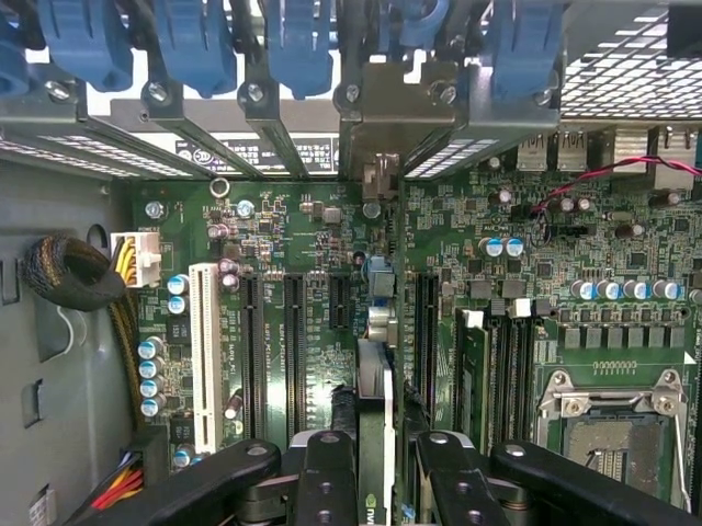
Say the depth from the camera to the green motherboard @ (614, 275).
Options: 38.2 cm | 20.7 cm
20.7 cm
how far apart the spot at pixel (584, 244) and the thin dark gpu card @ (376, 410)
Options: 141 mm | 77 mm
141 mm
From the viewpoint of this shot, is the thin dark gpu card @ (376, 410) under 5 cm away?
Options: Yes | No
No
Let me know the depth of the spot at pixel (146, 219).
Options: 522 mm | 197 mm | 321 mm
197 mm
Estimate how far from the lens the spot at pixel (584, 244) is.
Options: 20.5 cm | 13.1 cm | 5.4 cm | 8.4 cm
20.5 cm
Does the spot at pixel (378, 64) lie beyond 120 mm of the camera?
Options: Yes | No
No
